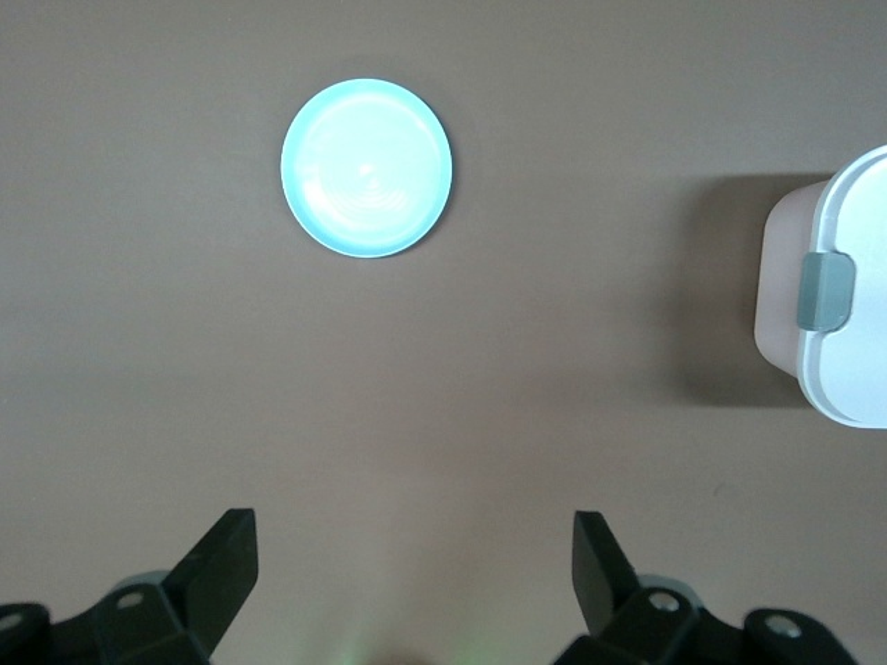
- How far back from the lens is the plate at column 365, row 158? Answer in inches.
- About 22.9 in.
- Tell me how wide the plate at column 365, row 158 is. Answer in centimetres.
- About 18.3 cm.
